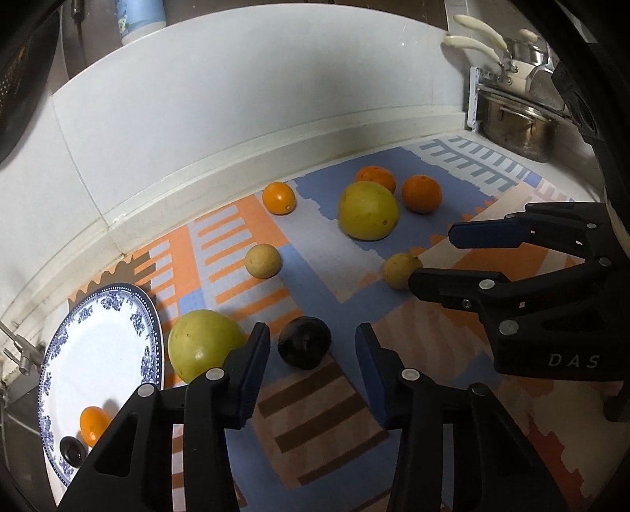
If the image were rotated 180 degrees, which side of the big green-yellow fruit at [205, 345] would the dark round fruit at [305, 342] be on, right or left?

left

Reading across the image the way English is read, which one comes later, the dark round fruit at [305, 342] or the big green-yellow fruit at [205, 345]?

the dark round fruit

